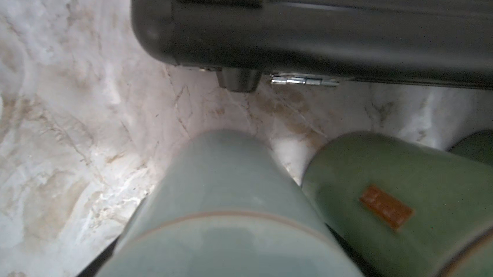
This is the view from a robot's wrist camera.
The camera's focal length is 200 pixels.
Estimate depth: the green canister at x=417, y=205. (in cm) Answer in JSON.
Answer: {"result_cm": 6.8}
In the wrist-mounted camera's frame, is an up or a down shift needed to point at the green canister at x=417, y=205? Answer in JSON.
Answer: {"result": "up"}
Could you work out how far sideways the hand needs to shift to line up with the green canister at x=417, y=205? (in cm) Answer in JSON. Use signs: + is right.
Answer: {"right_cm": 6.5}
